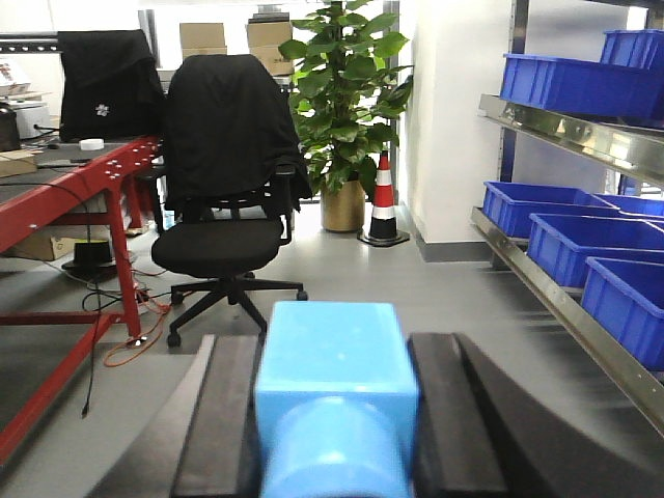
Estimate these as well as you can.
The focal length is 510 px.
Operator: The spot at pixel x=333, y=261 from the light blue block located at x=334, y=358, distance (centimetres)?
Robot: approx. 262.2 cm
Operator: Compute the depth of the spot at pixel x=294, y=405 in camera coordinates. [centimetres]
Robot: approx. 8.5 cm
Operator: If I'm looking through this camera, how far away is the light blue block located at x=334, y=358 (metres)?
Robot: approx. 0.092 m
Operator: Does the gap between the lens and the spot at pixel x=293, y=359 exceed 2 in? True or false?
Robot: true
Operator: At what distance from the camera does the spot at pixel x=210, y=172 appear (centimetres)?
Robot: approx. 218.2 cm
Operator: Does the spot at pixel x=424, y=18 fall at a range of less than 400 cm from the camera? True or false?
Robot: true
